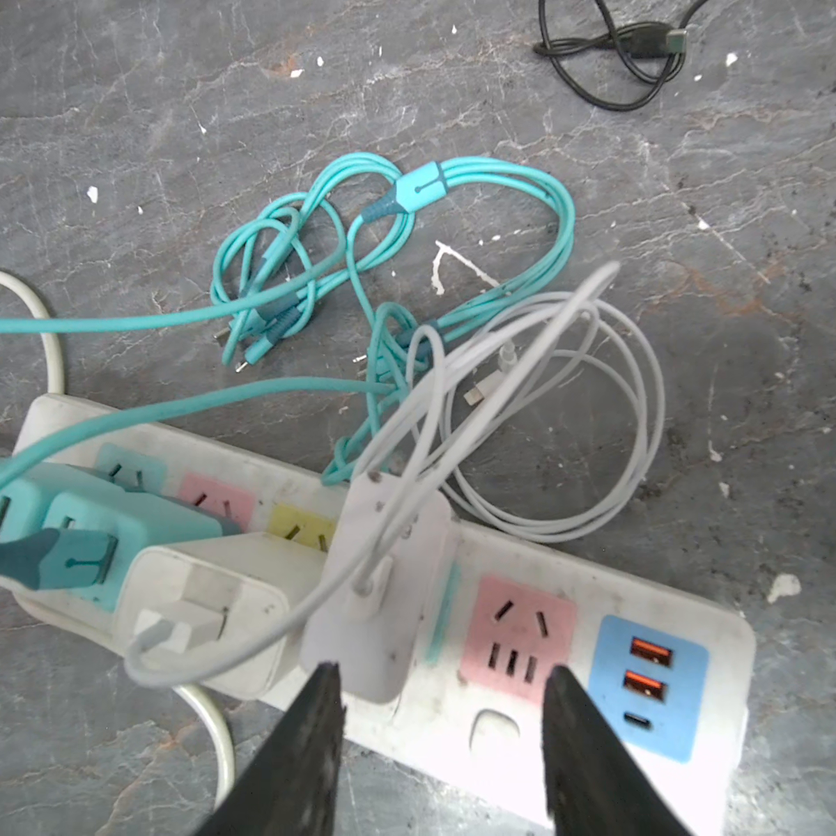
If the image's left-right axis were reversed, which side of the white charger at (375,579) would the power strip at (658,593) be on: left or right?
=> Left.
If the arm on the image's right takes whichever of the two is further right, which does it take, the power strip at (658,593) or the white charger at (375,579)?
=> The power strip.
